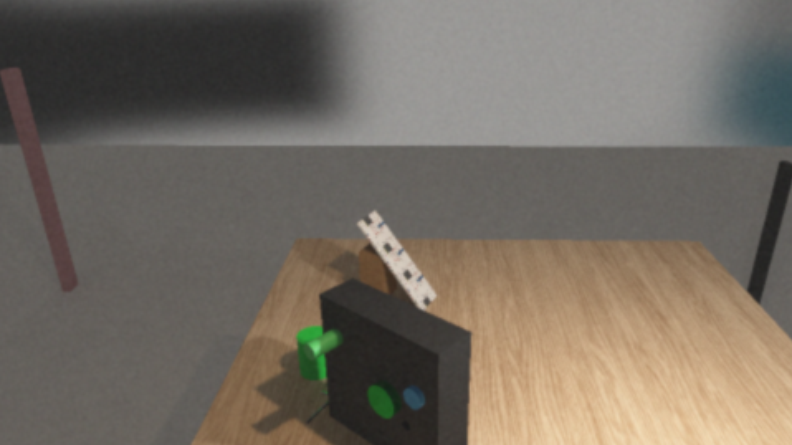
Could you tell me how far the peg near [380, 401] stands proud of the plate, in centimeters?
1.3
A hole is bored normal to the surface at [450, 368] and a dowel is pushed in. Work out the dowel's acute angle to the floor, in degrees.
0
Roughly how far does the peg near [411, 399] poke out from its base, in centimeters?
0.7
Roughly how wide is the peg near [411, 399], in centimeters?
2.6
